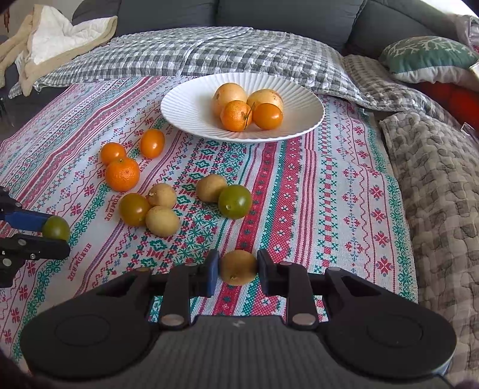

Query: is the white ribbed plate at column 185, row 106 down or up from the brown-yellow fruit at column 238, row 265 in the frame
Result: Up.
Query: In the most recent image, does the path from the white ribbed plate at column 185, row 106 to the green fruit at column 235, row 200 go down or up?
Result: Down.
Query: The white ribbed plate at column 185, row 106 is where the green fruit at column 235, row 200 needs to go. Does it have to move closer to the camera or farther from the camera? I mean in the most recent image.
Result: Farther.
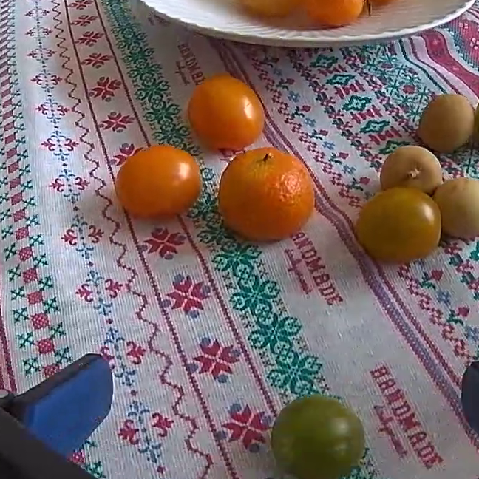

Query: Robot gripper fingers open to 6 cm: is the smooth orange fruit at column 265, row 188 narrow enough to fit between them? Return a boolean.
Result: True
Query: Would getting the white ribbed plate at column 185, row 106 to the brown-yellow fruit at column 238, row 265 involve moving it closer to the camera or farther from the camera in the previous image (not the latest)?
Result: Closer.
